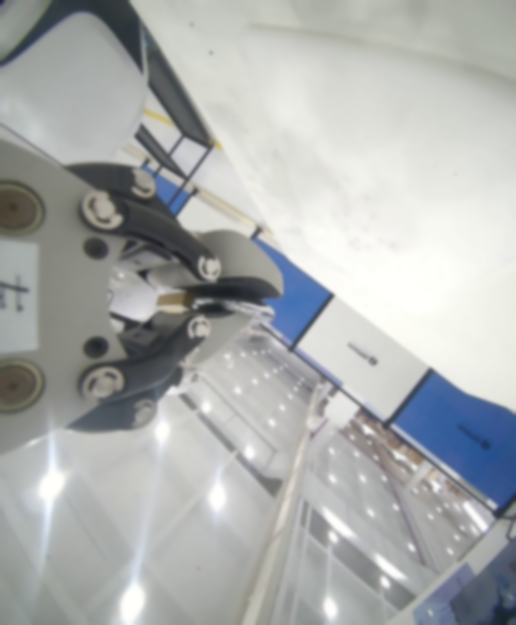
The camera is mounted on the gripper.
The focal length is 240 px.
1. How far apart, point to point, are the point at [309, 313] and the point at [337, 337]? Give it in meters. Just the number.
0.50
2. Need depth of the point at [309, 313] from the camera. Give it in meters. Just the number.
3.29
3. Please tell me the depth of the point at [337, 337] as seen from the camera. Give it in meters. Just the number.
3.07
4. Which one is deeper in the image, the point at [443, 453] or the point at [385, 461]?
point at [385, 461]
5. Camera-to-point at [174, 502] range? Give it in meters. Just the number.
6.83
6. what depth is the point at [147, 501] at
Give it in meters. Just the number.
6.57
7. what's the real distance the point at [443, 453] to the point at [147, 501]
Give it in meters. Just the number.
7.95
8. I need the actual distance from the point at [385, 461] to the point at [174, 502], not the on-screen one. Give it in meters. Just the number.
9.41
